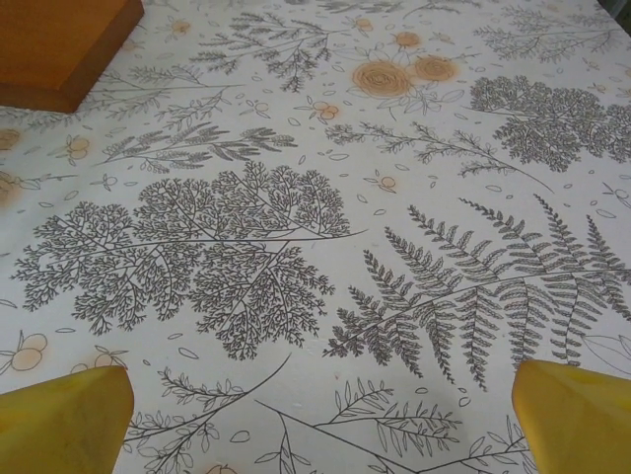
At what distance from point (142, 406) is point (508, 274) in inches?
6.68

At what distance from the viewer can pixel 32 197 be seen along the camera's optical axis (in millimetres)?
194

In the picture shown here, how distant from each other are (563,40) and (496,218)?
0.203 m

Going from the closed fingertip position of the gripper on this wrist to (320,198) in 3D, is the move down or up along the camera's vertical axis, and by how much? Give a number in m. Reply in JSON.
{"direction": "up", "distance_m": 0.055}

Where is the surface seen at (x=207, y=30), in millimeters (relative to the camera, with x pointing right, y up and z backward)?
(-83, 154, -285)

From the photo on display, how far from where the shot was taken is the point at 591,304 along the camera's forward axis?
17.8 cm

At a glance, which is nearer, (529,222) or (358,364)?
(358,364)

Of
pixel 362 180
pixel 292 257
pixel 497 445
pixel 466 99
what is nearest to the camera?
pixel 497 445

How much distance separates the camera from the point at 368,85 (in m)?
0.258

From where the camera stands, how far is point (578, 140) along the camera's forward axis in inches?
9.42

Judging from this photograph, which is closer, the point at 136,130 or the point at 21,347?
the point at 21,347

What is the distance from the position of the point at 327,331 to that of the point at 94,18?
0.850ft

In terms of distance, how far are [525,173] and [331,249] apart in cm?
12.6

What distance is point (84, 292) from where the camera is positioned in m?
0.168

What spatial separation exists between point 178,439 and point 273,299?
6.4 cm

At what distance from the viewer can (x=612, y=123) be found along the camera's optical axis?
25.0cm

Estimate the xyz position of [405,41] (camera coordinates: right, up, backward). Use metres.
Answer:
(0.066, 0.147, -0.290)

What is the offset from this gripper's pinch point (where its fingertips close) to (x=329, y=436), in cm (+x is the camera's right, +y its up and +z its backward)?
(0.3, -3.9, -4.9)

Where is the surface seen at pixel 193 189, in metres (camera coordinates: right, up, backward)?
(-0.066, 0.025, -0.203)

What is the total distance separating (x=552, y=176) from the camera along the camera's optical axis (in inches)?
8.70

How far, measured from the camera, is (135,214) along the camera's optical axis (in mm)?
192

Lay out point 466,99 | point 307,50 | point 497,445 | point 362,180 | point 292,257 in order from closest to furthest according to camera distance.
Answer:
1. point 497,445
2. point 292,257
3. point 362,180
4. point 466,99
5. point 307,50

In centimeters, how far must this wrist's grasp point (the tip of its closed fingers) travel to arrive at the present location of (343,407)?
6.3

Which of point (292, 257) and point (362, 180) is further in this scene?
point (362, 180)

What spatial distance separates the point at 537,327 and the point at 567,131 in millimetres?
144

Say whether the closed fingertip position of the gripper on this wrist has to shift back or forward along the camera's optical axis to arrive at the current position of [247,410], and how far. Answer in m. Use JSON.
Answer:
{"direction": "forward", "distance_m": 0.053}

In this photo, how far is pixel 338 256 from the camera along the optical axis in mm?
185
